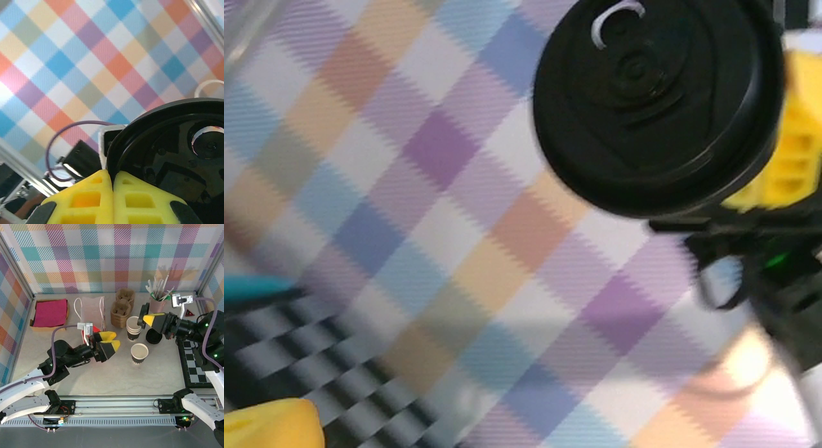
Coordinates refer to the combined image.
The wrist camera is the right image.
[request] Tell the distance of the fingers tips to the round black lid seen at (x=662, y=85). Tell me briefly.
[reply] 0.104 m, roughly.
